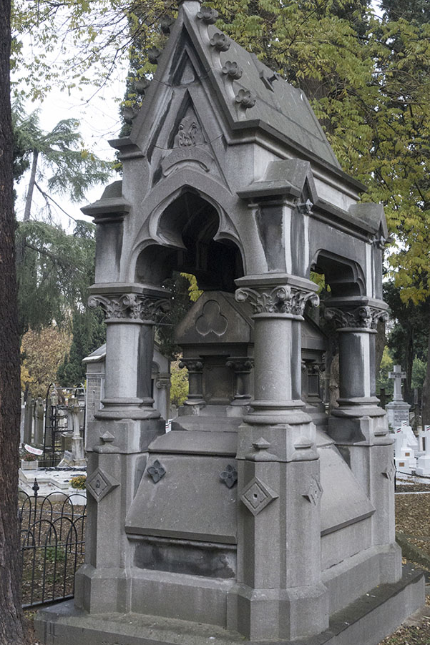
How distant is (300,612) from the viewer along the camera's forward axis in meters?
4.90

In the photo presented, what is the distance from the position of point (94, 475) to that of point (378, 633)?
2.40 metres

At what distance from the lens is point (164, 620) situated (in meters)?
5.22

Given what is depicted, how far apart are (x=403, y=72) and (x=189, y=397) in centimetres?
777

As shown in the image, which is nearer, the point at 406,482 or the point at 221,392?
the point at 221,392

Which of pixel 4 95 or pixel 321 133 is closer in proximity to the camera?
pixel 4 95

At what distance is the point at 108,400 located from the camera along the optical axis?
5.63m

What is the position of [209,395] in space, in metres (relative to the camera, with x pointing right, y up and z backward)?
(-0.05, -0.61, -6.30)

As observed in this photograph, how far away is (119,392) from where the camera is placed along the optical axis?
5663mm

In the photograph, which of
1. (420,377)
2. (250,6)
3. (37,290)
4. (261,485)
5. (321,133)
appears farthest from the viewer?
(420,377)

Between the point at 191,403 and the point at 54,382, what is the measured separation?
126 ft

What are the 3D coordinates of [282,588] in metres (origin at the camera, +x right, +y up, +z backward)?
(0.44, -1.72, -4.90)

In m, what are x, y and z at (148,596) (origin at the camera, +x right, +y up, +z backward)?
(-0.47, -1.93, -5.35)

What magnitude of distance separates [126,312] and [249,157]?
4.89 ft

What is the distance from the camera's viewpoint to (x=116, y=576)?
5429 millimetres

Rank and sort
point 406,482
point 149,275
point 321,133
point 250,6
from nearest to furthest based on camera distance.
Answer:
point 149,275
point 321,133
point 250,6
point 406,482

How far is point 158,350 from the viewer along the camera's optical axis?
68.9 feet

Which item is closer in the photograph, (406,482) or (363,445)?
(363,445)

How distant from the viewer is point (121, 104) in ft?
42.3

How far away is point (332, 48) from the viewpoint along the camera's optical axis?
9.76 metres

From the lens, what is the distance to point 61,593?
6717 mm

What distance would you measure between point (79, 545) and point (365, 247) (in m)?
5.18

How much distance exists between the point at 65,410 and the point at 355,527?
20.3 meters
